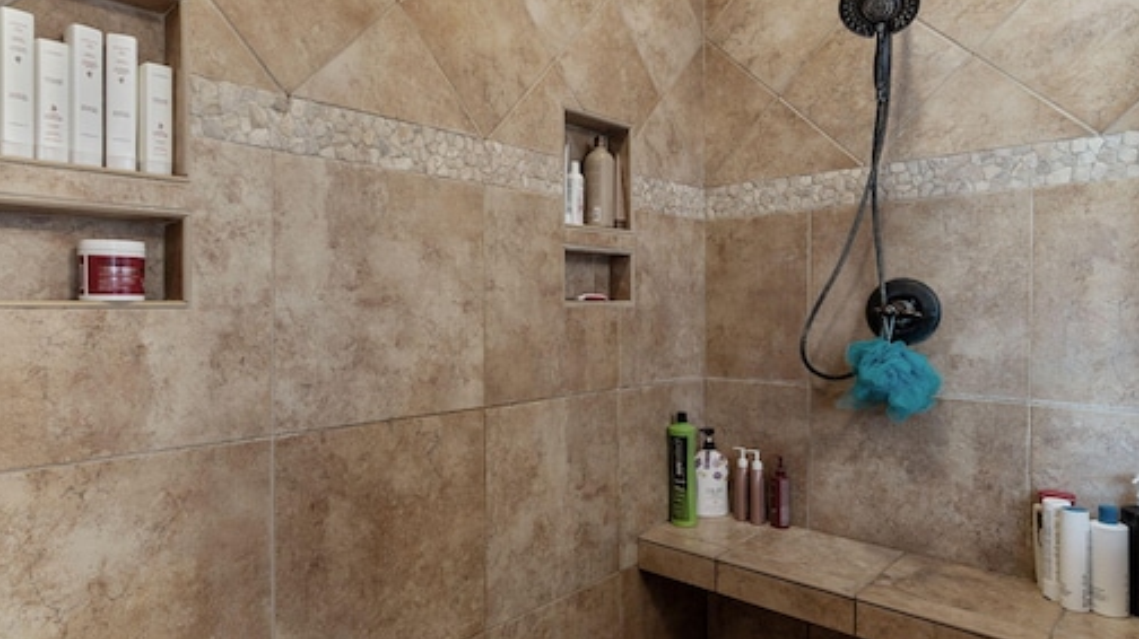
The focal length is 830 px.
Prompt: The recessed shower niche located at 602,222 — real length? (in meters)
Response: about 0.40 metres

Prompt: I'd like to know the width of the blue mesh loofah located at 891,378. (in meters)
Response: about 0.14 metres

